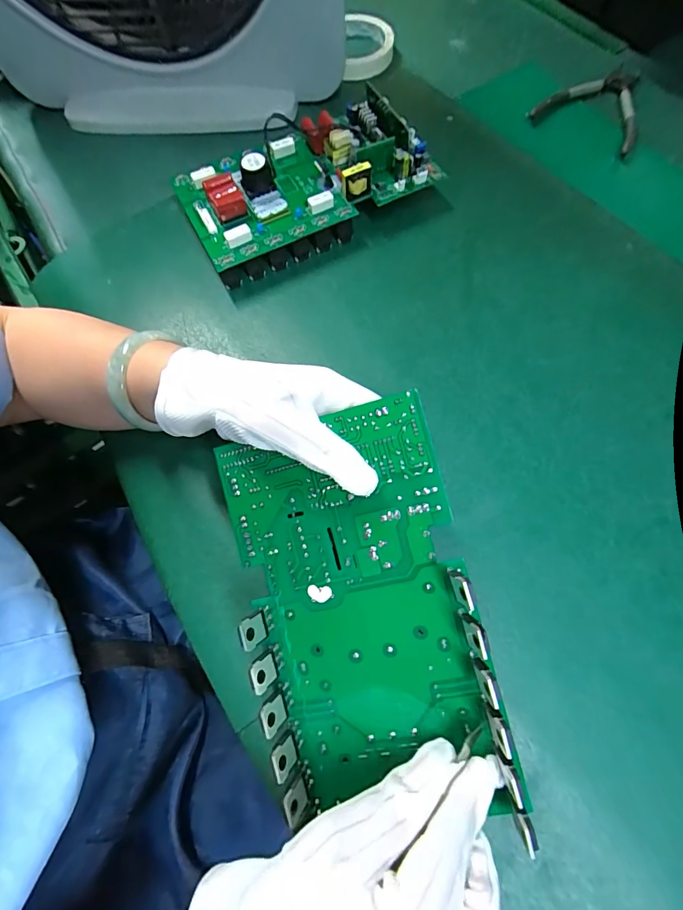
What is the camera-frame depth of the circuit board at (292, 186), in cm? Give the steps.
Opposite edges: (202, 247), (414, 127)
Physical size across the view ≈ 23.6 cm
Size in the image = √((414 - 202)² + (247 - 127)²) = 244 px
Focal length ≈ 400 px
Distance from the camera = focal length × physical size / size in the image = 400 × 23.6 / 244 = 38.7 cm
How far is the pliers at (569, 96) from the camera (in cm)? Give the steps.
Opposite edges: (526, 115), (635, 115)
Physical size across the view ≈ 12.3 cm
Size in the image = 635 - 526 = 109 px
Distance from the camera = focal length × physical size / size in the image = 400 × 12.3 / 109 = 45.1 cm
